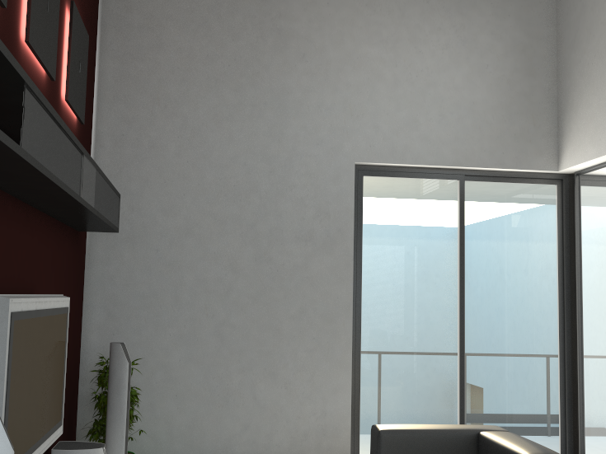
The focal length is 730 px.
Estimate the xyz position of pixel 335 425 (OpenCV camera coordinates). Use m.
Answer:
(0.27, 1.66, 6.14)

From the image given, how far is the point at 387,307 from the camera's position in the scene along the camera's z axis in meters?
6.40

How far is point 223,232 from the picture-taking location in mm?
6158

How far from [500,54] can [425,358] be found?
280 cm

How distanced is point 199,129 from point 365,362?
96.7 inches

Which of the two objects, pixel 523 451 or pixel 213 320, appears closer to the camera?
pixel 523 451

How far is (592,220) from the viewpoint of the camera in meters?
6.35

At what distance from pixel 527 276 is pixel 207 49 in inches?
137

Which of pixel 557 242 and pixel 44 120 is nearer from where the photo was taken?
pixel 44 120

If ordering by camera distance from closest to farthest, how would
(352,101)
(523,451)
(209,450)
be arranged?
(523,451), (209,450), (352,101)

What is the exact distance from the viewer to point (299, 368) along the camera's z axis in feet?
20.2

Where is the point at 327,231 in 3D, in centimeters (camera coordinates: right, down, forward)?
(21, 3, 629)

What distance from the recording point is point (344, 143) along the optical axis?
6.38 metres

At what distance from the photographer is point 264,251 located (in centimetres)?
619

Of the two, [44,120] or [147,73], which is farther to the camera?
[147,73]

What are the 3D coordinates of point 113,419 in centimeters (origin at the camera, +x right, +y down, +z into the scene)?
(-131, 134, 503)

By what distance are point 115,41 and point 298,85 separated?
160 centimetres

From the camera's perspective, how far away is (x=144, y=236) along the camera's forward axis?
606 cm

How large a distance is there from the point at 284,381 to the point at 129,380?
148 centimetres

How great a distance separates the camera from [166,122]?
618 cm

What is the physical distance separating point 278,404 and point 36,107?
393cm

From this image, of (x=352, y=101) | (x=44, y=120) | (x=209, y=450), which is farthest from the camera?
(x=352, y=101)

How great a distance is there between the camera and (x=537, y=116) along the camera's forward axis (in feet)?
21.8
